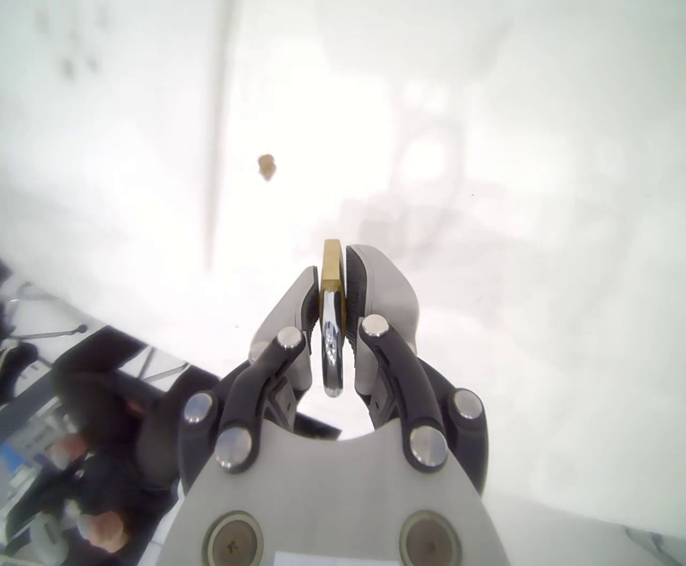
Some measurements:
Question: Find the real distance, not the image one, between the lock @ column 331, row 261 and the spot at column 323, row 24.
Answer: Approx. 0.095 m

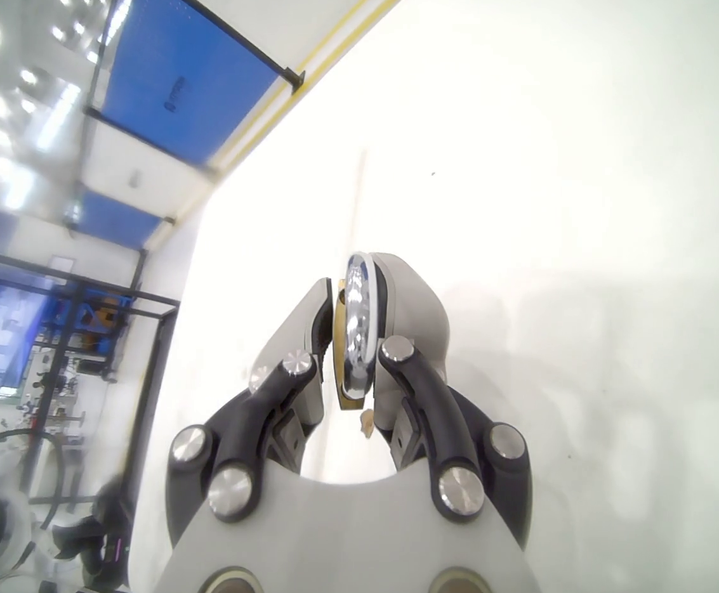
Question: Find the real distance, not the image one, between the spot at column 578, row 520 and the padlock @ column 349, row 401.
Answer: Approx. 0.082 m

